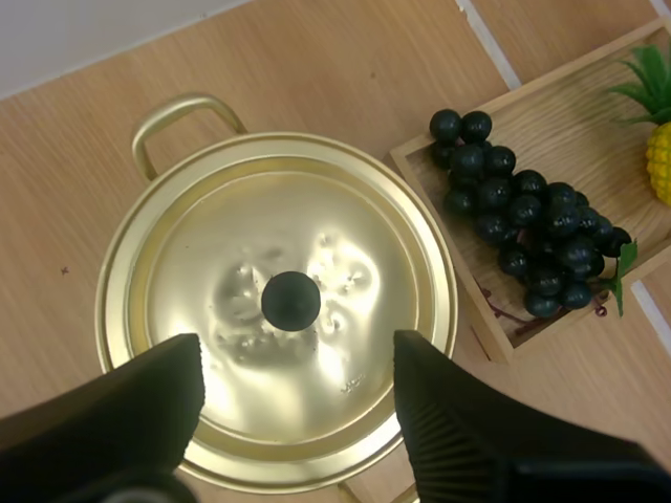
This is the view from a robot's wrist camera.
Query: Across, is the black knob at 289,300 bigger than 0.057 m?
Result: no
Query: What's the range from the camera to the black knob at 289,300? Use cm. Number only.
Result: 17.0
